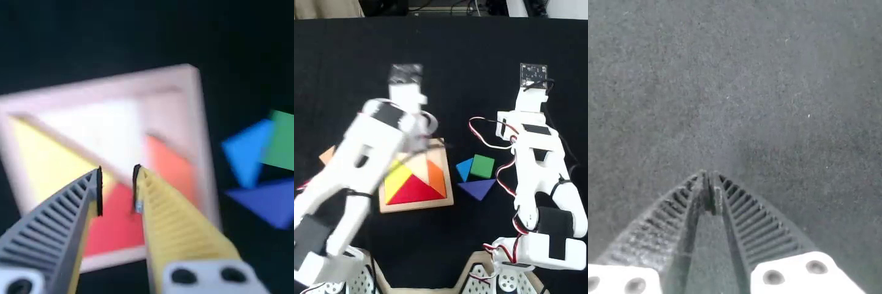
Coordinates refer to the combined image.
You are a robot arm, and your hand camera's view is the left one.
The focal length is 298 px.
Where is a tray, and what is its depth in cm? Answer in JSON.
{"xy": [90, 89], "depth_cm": 17.6}
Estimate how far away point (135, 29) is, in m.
0.171
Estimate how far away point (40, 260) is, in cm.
8.1
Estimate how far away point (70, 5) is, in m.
0.166
